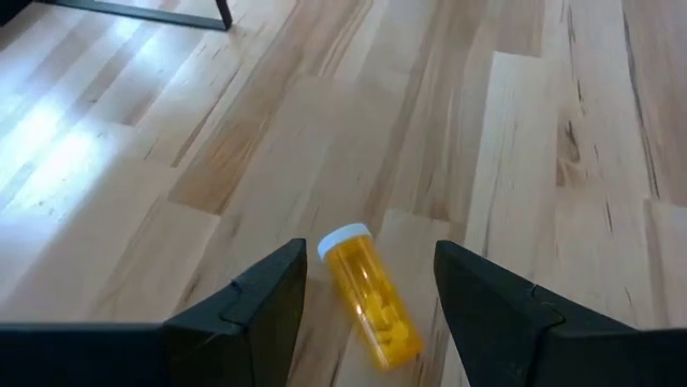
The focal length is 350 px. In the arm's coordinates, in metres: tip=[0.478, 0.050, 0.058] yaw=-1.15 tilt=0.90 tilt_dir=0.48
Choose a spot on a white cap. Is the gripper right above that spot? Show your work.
White cap: at (354, 230)
Spot straight below the gripper: (377, 301)
Gap right in the picture ≈ -0.009 m
Gap up in the picture ≈ 0.030 m
Picture right, in the arm's axes = (cos(yaw), sin(yaw)) = (cos(-1.15), sin(-1.15)) = (0.408, -0.913)
Picture up, in the arm's axes = (-sin(yaw), cos(yaw)) = (0.913, 0.408)
Move = gap right × picture right + gap up × picture up = -0.009 × (0.408, -0.913) + 0.030 × (0.913, 0.408) = (0.024, 0.020) m
Goal = tip + move = (0.478, 0.050) + (0.024, 0.020) = (0.502, 0.070) m
Distance to move = √(0.024² + 0.020²) = 0.031 m
Lined up (within 0.02 m)? 0.031 ≥ 0.02, so no
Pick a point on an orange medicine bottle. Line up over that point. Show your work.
Orange medicine bottle: at (347, 252)
Spot straight below the gripper: (377, 301)
Gap right in the picture ≈ -0.013 m
Gap up in the picture ≈ 0.021 m
Picture right, in the arm's axes = (cos(yaw), sin(yaw)) = (cos(-1.15), sin(-1.15)) = (0.408, -0.913)
Picture up, in the arm's axes = (-sin(yaw), cos(yaw)) = (0.913, 0.408)
Move = gap right × picture right + gap up × picture up = -0.013 × (0.408, -0.913) + 0.021 × (0.913, 0.408) = (0.014, 0.020) m
Goal = tip + move = (0.478, 0.050) + (0.014, 0.020) = (0.492, 0.070) m
Distance to move = √(0.014² + 0.020²) = 0.024 m
Lined up before the move (within 0.02 m)? 0.024 ≥ 0.02, so no
